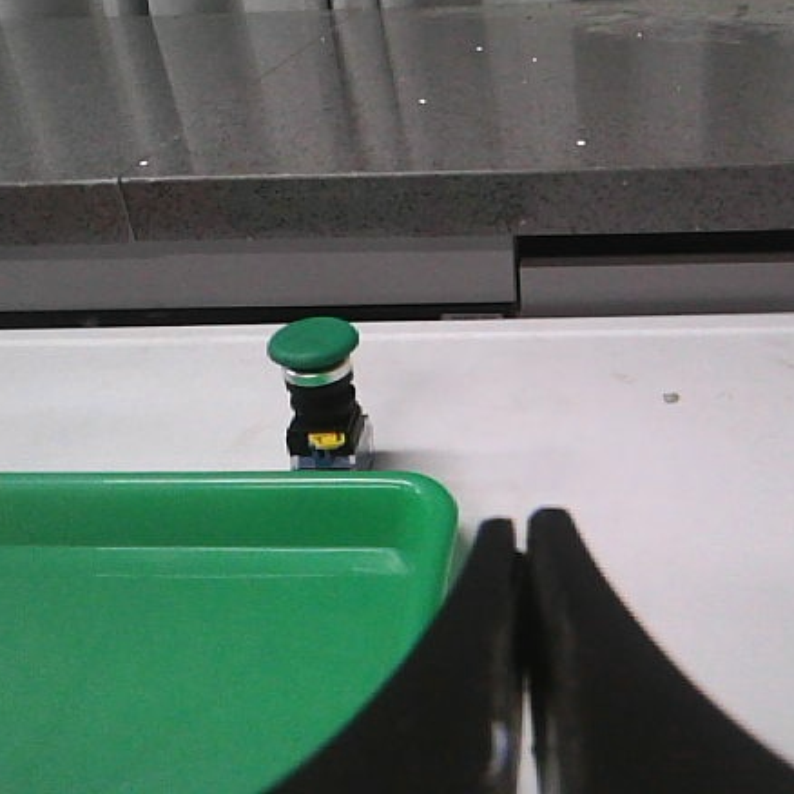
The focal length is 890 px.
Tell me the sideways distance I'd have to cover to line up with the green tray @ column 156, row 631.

left 14 centimetres

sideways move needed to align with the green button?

left 9 centimetres

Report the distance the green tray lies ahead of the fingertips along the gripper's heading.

18 centimetres

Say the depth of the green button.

38 centimetres

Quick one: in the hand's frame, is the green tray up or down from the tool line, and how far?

down 15 centimetres

